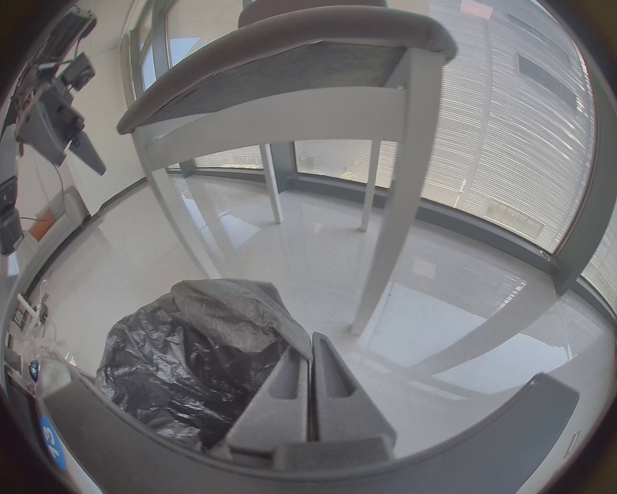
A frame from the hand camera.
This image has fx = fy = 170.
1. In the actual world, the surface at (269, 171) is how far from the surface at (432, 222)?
around 65.0 cm
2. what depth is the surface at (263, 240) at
around 58.7 cm
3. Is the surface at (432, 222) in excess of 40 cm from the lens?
yep
